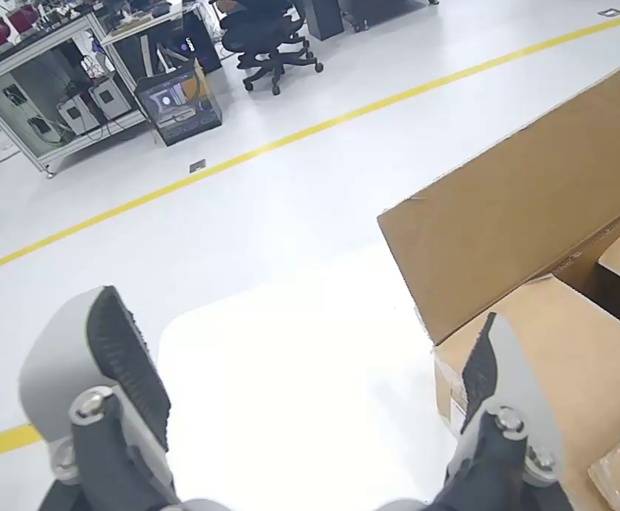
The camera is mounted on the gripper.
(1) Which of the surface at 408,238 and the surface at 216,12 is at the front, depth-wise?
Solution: the surface at 408,238
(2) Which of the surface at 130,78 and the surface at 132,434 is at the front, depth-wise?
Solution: the surface at 132,434
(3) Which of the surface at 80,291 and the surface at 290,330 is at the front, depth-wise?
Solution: the surface at 290,330
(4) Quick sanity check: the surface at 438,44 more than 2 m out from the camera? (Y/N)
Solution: Y
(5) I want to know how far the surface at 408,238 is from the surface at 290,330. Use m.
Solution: approx. 0.30 m
